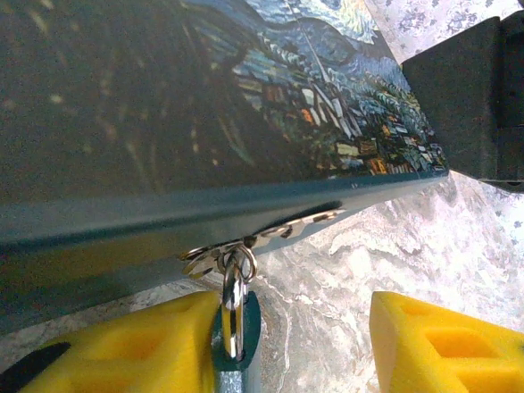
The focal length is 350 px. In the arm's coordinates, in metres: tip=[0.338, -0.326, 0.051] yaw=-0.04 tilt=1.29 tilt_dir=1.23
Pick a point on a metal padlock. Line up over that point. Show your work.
Metal padlock: pixel (234, 329)
Spot straight below the gripper: (216, 339)
Offset right in the picture ≈ -0.024 m, ignoring height (the point only appears right of the landing spot because of the viewpoint)
Offset up in the picture ≈ -0.011 m, ignoring height (the point only appears above the landing spot because of the viewpoint)
Picture right, in the arm's axes = (cos(yaw), sin(yaw)) = (cos(-0.04), sin(-0.04)) = (0.999, -0.040)
Picture up, in the arm's axes = (-sin(yaw), cos(yaw)) = (0.040, 0.999)
Move = offset right · picture right + offset up · picture up = -0.024 · (0.999, -0.040) + (-0.011) · (0.040, 0.999) = (-0.024, -0.010) m
Target = tip + move = (0.338, -0.326) + (-0.024, -0.010) = (0.314, -0.336) m
Length of the move = √((-0.024)² + (-0.010)²) = 0.026 m
Lined up before the move (within 0.02 m)? 0.026 ≥ 0.02, so no
